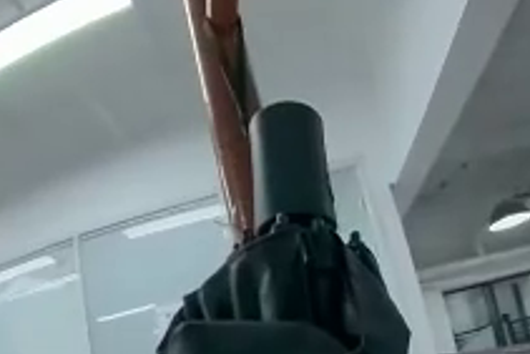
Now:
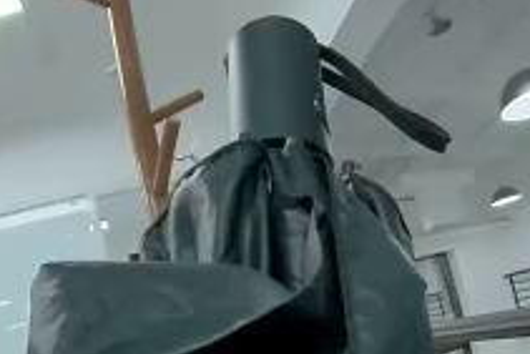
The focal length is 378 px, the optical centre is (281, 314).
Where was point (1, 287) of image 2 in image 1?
[142, 292]
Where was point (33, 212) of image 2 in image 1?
[166, 212]
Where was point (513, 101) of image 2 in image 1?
out of view
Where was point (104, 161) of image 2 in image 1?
hidden
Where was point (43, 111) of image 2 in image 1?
[172, 114]
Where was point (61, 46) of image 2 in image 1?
[181, 44]
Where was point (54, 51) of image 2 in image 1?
[174, 50]
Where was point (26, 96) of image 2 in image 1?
[153, 100]
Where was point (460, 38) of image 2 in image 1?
out of view
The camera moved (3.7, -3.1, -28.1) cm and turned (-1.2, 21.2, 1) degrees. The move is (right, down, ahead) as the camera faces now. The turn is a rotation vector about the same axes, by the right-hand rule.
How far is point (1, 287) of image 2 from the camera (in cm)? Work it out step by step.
Match in image 1: (142, 292)
Lens distortion: too large to triangulate
Depth ≈ 247.4 cm
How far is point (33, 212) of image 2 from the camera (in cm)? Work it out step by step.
Match in image 1: (166, 212)
Lens distortion: too large to triangulate
Depth ≈ 259.9 cm
